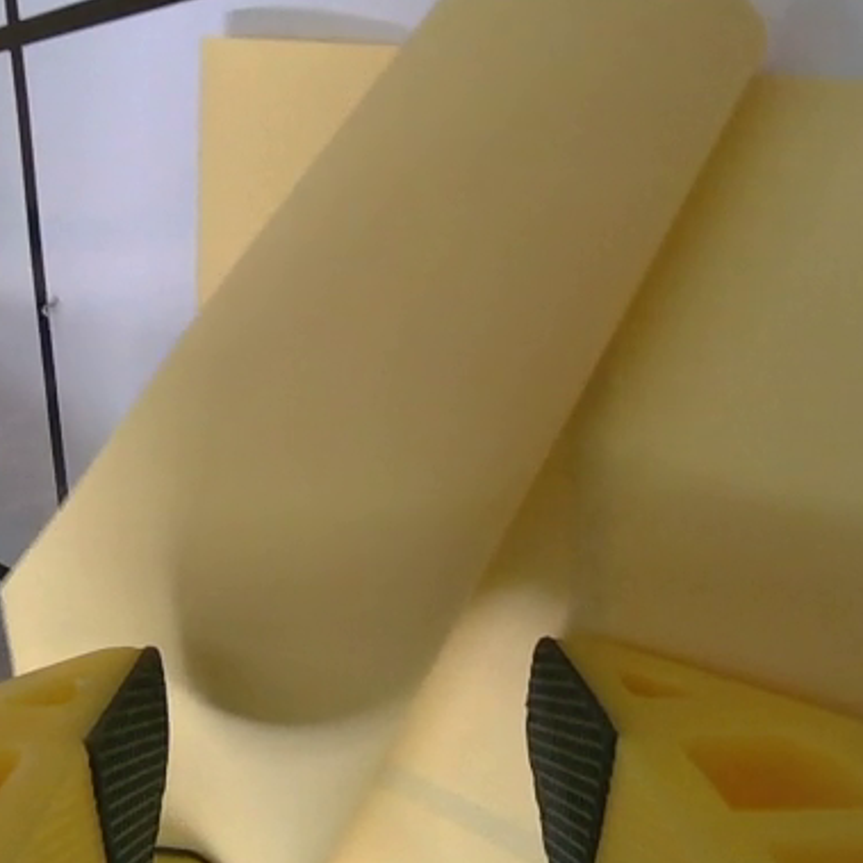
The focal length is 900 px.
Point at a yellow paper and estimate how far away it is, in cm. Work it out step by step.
Pixel: (292, 518)
Endpoints: (250, 246), (542, 457)
Size in pixels = sqrt((542 - 250)^2 + (457 - 246)^2) = 360 px
Physical size: about 3.4 cm
Distance = focal length * physical size / size in pixels = 900 * 3.4 / 360 = 8.5 cm
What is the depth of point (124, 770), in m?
0.080
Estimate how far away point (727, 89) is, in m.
0.072
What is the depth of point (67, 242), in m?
0.144
